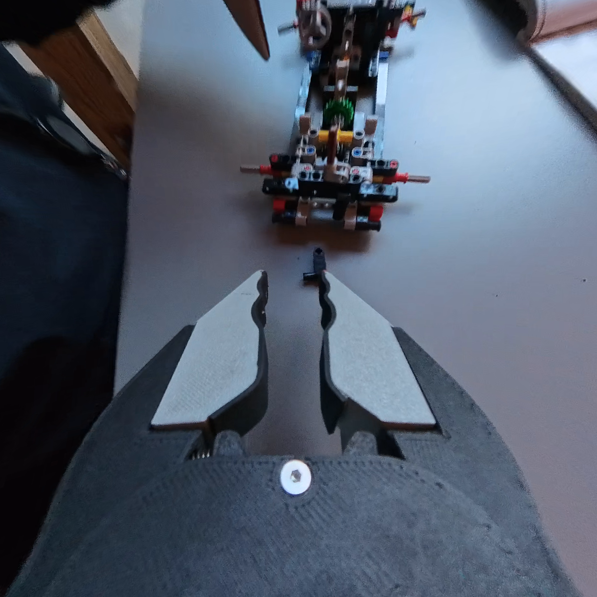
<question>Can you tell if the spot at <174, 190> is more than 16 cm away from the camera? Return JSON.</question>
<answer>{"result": true}</answer>
